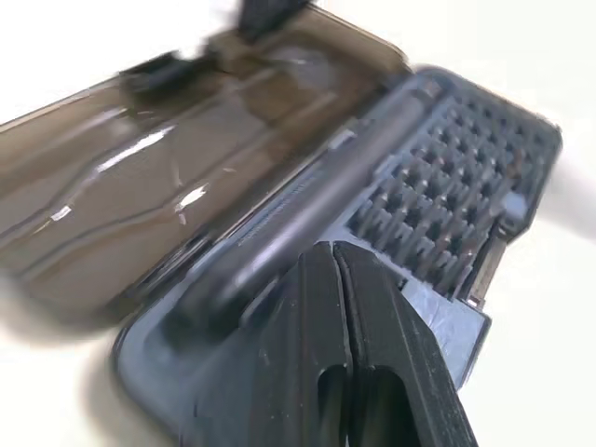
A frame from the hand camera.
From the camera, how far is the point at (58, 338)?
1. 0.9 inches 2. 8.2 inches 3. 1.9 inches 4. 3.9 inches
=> 4
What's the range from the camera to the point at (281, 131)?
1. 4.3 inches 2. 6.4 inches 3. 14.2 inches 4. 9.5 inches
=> 2
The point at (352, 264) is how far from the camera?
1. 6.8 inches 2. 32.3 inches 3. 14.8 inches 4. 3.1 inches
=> 4
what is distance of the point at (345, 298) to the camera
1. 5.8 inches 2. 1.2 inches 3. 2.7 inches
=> 3
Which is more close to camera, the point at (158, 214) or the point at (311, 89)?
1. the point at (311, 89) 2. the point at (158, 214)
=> 2
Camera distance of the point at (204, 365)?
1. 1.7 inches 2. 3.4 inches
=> 2
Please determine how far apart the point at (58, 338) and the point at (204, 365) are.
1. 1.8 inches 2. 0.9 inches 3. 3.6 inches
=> 1
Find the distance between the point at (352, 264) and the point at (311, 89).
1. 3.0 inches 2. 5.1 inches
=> 2
